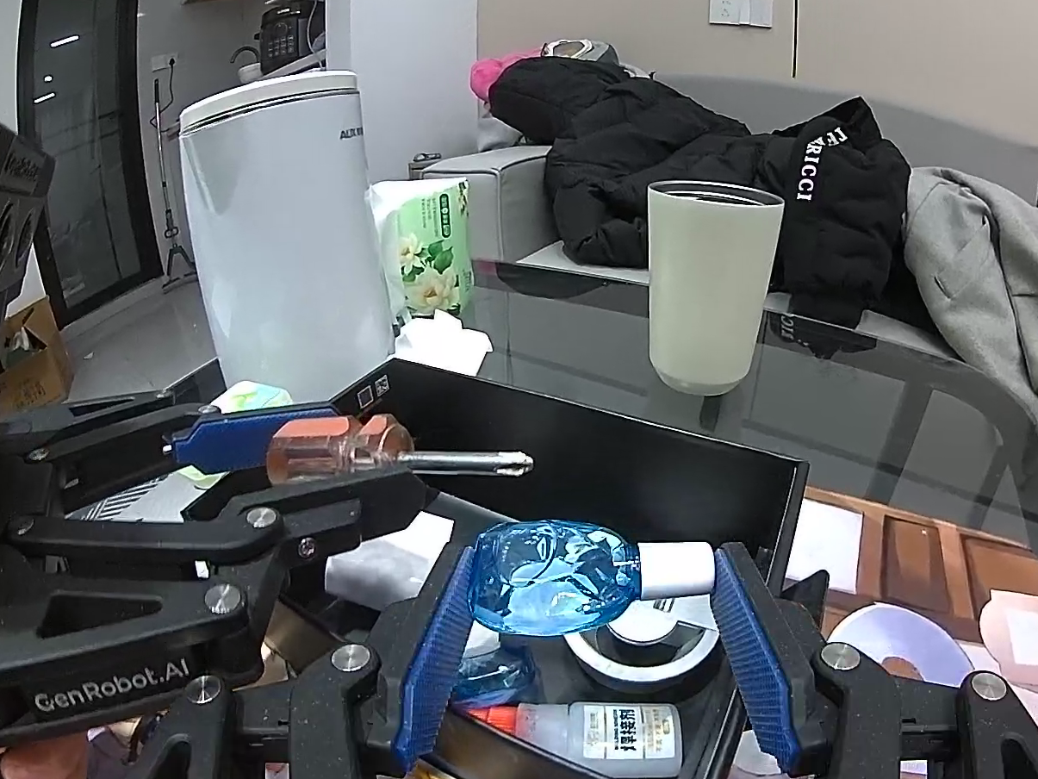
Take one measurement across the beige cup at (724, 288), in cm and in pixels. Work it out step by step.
Physical span ~ 7.3 cm
Opposite edges: (649, 288), (767, 288)
Span in pixels = 767 - 649 = 118 px
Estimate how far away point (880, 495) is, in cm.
25.9
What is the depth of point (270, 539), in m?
0.09
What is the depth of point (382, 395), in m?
0.22
